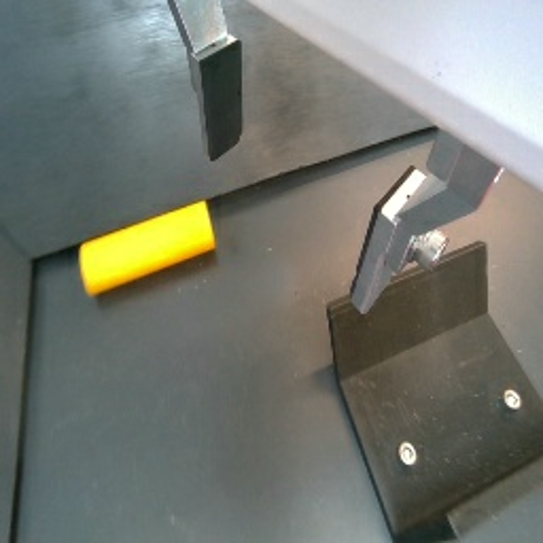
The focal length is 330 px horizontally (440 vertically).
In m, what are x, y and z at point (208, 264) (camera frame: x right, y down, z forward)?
(-0.046, -0.006, 0.271)

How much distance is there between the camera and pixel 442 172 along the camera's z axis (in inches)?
3.78

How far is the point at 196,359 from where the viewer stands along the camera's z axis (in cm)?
23.6

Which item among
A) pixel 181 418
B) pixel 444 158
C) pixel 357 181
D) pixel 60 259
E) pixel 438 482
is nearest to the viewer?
pixel 444 158

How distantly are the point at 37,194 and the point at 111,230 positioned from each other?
5.8 cm

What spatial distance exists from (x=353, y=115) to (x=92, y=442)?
28.8 centimetres

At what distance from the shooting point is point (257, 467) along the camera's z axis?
20.5cm

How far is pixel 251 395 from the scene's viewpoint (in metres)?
0.22

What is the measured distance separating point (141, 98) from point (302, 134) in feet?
0.45

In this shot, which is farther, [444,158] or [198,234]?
[198,234]

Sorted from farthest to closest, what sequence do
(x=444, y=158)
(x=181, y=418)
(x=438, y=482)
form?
(x=181, y=418)
(x=438, y=482)
(x=444, y=158)

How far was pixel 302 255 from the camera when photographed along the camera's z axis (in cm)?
27.3

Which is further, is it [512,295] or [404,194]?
[512,295]

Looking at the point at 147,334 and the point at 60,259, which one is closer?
the point at 147,334

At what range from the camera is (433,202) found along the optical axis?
9.8cm

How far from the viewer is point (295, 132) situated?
0.30 metres

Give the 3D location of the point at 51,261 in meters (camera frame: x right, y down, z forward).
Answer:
(-0.178, -0.007, 0.275)

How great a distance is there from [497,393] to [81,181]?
32.4 centimetres

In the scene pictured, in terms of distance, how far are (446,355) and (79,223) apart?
0.29 meters

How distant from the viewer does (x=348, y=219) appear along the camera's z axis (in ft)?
0.94

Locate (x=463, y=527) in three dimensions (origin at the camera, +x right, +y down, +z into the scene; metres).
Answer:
(0.078, 0.074, 0.129)

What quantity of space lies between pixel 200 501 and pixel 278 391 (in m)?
0.07

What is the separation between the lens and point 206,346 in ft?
0.79
